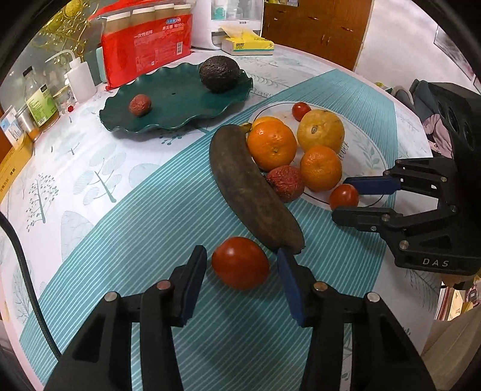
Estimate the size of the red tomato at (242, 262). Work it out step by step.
True size: about 3.2 cm
Opposite edges: (221, 281), (260, 247)
Size in pixels = sqrt((260 - 221)^2 + (281 - 247)^2) = 52 px
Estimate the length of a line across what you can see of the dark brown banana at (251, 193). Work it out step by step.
True size: about 3.2 cm
Opposite edges: (228, 205), (269, 185)
Size in pixels = sqrt((269 - 228)^2 + (205 - 185)^2) = 46 px
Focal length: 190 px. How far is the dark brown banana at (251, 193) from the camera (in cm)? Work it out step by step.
Depth = focal length * true size / size in pixels = 190 * 3.2 / 46 = 13.2 cm
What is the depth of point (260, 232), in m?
0.119
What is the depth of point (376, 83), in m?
1.238
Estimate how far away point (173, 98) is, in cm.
23.8
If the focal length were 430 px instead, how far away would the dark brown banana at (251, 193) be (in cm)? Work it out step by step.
Depth = focal length * true size / size in pixels = 430 * 3.2 / 46 = 29.9 cm
